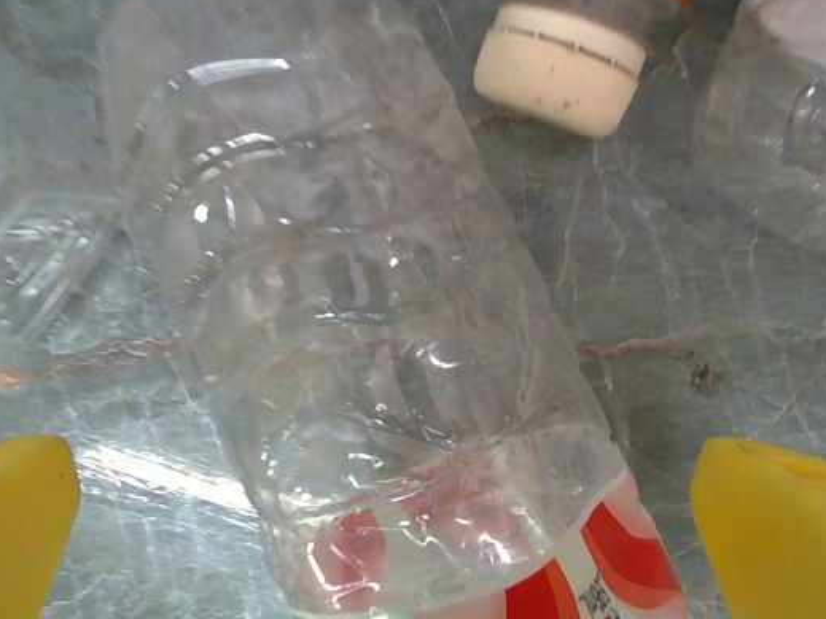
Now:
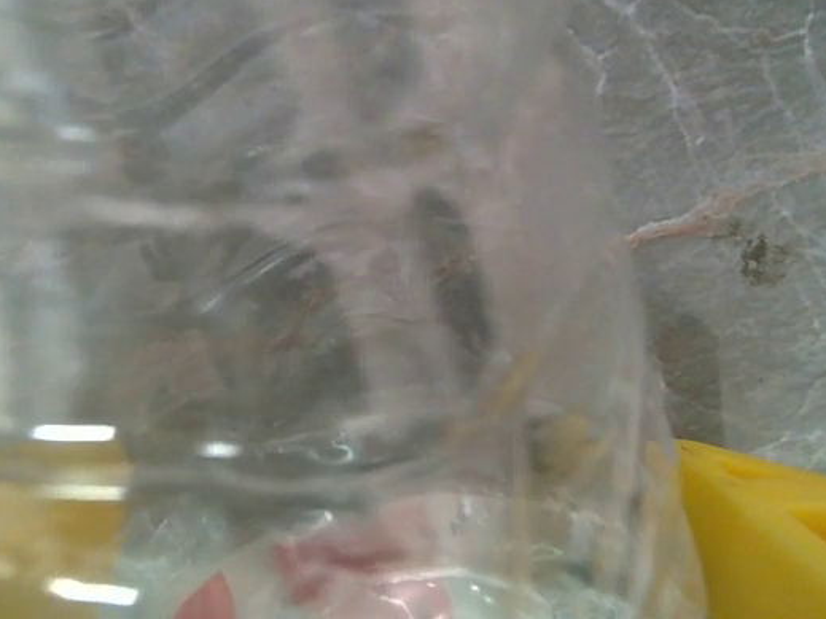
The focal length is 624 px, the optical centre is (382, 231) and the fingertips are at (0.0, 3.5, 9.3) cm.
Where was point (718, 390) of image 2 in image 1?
[664, 456]
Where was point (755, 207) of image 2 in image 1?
[704, 345]
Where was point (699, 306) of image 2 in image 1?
[659, 398]
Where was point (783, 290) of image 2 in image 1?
[715, 402]
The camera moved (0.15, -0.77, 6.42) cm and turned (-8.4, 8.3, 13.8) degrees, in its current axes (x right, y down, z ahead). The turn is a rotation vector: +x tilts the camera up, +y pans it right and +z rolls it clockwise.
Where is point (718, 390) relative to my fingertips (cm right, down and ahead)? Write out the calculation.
Match in image 1: (664, 456)
Lens distortion: small
Corrected for the turn = (664, 456) rotated by (8.4, -8.3, -13.8) degrees = (585, 292)
Shift in x = 585 - 718 = -133 px
Pixels from centre = 585 - 382 = 203 px
Depth = (focal length * move right - pixels from centre * move ahead) / shift = (624 * 0.15 - 203 * 6.42) / (-133) = (93.6 - 1303.26) / (-133) = -1209.66 / (-133) = 9.1 cm
Right of the camera = (x - centre x) * depth / focal length = (718 - 382) * 9.1 / 624 = 4.9 cm
Down from the camera = (y - centre y) * depth / focal length = (390 - 231) * 9.1 / 624 = 2.3 cm
Offset = (right, down, depth) - fingertips = (4.9, 2.3, 9.1) - (0.0, 3.5, 9.3) = (4.9, -1.2, -0.2) cm
Would closing now pinch that exact spot? maybe
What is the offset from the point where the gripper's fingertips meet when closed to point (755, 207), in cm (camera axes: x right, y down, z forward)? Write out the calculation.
Match in image 1: (704, 345)
Lens distortion: small
Corrected for the turn = (704, 345) rotated by (8.4, -8.3, -13.8) degrees = (601, 185)
Shift in x = 601 - 755 = -154 px
Pixels from centre = 601 - 382 = 219 px
Depth = (focal length * move right - pixels from centre * move ahead) / shift = (624 * 0.15 - 219 * 6.42) / (-154) = (93.6 - 1405.98) / (-154) = -1312.38 / (-154) = 8.5 cm
Right of the camera = (x - centre x) * depth / focal length = (755 - 382) * 8.5 / 624 = 5.1 cm
Down from the camera = (y - centre y) * depth / focal length = (207 - 231) * 8.5 / 624 = -0.3 cm
Offset = (right, down, depth) - fingertips = (5.1, -0.3, 8.5) - (0.0, 3.5, 9.3) = (5.1, -3.8, -0.8) cm
Would closing now pinch that exact spot? no
